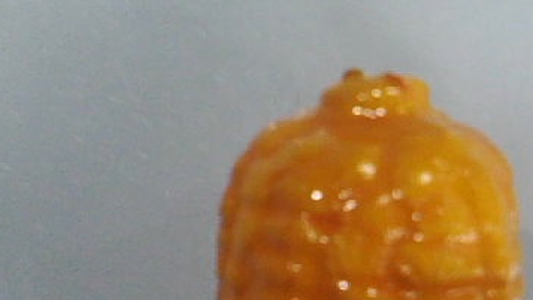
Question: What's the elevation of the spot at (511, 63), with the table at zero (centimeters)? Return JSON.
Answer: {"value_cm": 0.0}

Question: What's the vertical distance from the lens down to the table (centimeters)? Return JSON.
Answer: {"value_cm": 15.2}

